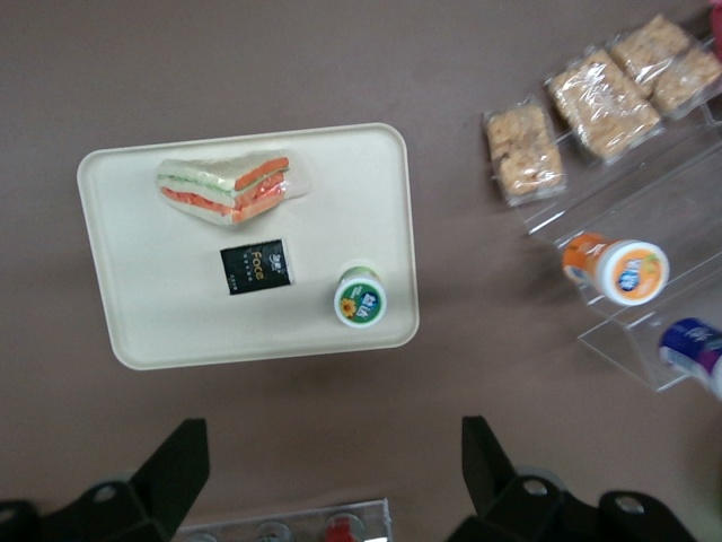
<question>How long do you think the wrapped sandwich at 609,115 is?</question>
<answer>4.4 inches</answer>
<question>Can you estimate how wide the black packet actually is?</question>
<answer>2.8 inches</answer>
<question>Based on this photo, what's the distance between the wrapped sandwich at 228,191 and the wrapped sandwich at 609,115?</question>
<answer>15.9 inches</answer>
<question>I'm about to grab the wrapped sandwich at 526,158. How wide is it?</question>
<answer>2.6 inches</answer>
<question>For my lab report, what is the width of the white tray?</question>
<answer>10.5 inches</answer>
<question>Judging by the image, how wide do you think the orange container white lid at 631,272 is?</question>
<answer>2.4 inches</answer>
